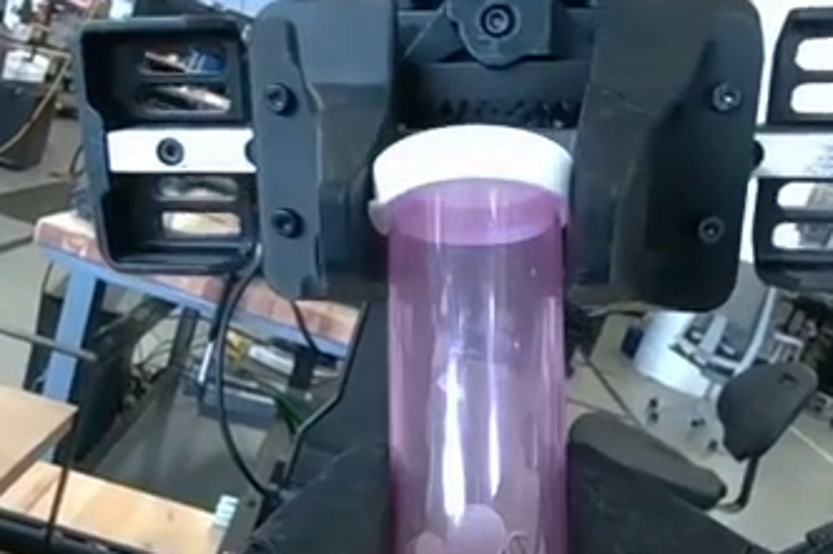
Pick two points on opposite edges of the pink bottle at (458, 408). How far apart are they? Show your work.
Actual span ~ 2.2 cm
Opposite edges: (390, 409), (566, 407)
Apparent span = sqrt((566 - 390)**2 + (409 - 407)**2) = 176 px
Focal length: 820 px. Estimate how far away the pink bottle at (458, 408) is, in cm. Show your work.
Distance from the camera = focal length * actual span / apparent span = 820 * 2.2 / 176 = 10.3 cm
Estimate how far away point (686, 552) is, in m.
0.073
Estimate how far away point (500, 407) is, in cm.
9.8
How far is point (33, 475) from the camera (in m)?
0.630
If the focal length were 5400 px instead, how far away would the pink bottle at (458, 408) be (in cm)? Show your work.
Distance from the camera = focal length * actual span / apparent span = 5400 * 2.2 / 176 = 67.5 cm
